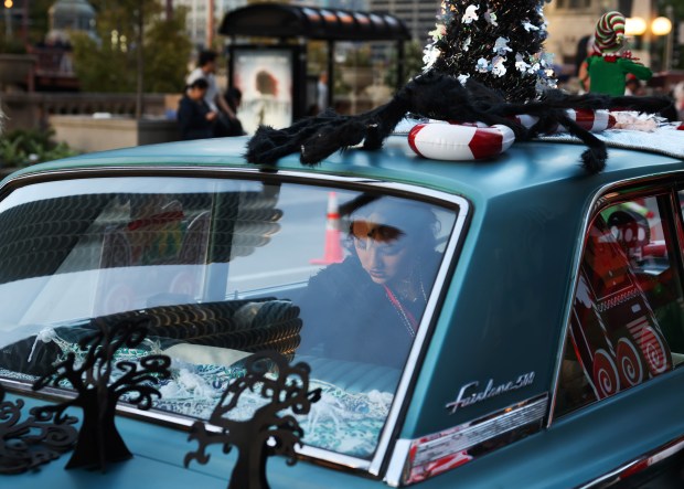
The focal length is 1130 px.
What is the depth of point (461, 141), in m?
2.56
